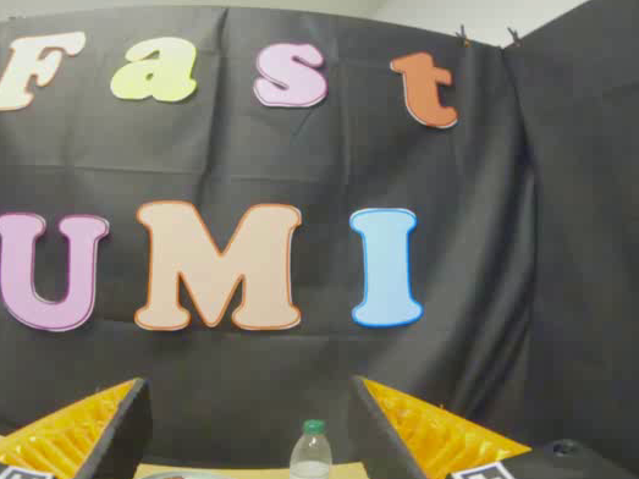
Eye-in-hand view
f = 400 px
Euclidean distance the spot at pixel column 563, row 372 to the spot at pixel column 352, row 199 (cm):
71.0
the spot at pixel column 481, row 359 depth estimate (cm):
86.0
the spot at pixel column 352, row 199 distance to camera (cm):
90.6
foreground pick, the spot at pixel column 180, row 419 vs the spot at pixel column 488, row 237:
spot at pixel column 180, row 419
